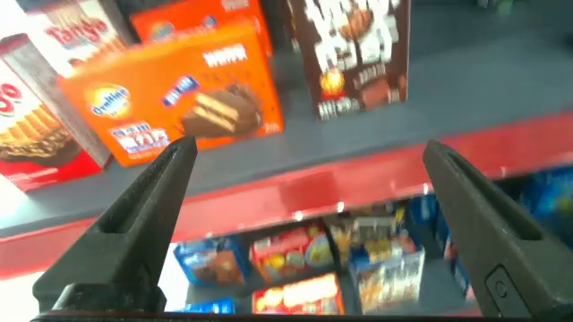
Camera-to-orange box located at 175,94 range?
Roughly 25.4 cm.
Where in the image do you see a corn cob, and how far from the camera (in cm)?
I can't answer that: there isn't a corn cob in the photo.
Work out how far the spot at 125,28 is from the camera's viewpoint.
I'd say 39.3 cm.
